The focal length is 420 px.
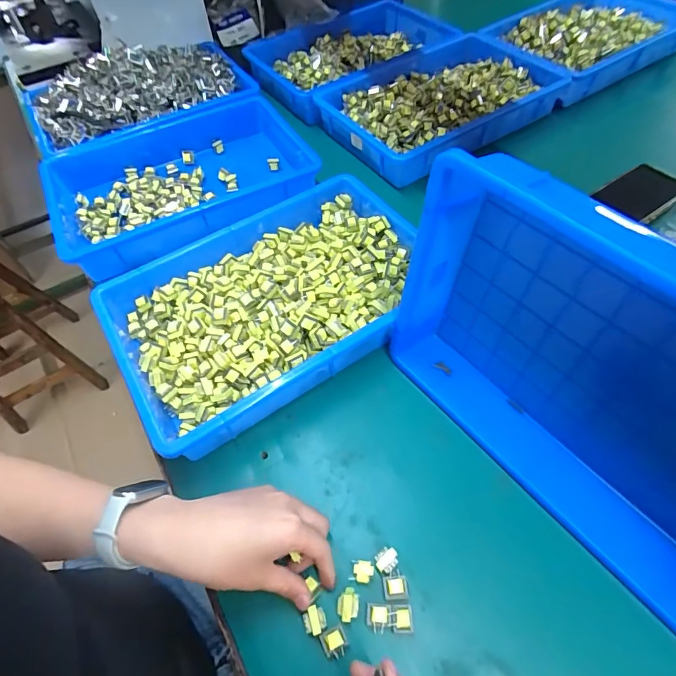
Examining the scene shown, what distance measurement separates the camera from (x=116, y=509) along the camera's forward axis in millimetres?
300

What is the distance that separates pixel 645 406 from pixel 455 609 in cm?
22.6

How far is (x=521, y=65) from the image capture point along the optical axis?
2.372 ft

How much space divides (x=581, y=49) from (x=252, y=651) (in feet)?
3.256

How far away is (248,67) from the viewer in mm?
811

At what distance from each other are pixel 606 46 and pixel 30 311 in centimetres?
163.0

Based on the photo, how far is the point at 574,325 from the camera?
1.141 feet

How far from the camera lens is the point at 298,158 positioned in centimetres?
71.8

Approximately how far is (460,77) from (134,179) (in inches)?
22.68

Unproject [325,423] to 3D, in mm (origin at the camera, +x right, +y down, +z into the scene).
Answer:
(-14, 91, 451)

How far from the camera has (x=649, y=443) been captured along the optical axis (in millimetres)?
341

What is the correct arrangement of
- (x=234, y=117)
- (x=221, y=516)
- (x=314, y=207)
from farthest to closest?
(x=234, y=117), (x=314, y=207), (x=221, y=516)

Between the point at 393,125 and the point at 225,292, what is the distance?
15.68 inches

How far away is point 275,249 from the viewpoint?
554mm

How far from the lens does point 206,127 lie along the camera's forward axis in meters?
0.709

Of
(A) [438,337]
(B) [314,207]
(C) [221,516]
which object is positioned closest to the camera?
(C) [221,516]

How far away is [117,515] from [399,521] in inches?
9.34

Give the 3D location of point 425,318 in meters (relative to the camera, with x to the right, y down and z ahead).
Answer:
(0.093, -0.021, 0.449)

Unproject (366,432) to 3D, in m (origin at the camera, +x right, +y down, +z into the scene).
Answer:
(0.029, 0.100, 0.444)

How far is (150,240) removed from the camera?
1.827 ft

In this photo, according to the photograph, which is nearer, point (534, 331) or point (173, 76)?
point (534, 331)

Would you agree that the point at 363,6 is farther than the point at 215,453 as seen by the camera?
Yes

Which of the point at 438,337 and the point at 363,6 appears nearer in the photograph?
the point at 438,337
